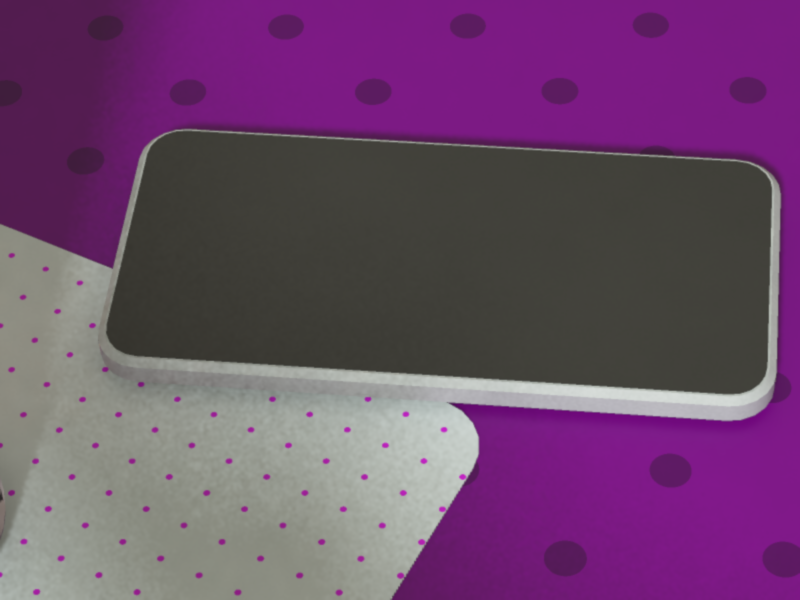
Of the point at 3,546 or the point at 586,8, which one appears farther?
the point at 586,8

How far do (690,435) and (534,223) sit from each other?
0.063 metres

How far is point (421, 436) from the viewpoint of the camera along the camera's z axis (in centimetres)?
55.0

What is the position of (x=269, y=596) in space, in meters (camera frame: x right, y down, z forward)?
(-0.027, 0.061, 0.525)

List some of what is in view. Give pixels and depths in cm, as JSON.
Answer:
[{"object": "phone", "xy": [449, 274], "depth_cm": 56.8}]

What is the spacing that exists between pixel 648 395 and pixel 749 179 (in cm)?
6.6

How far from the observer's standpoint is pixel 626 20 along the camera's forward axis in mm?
630

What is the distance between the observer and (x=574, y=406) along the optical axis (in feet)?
1.803

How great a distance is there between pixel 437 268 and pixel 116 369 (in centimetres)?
7.4

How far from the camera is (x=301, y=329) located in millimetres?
559

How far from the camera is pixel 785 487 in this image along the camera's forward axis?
0.538 meters

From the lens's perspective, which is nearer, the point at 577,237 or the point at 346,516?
the point at 346,516

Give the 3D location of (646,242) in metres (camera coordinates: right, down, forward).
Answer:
(0.055, -0.013, 0.572)

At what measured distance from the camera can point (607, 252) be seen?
570 mm

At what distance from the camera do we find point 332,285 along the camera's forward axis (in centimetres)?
56.7

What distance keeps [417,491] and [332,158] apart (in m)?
0.091

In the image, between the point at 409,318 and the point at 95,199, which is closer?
the point at 409,318

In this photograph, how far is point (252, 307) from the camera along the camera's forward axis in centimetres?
56.4
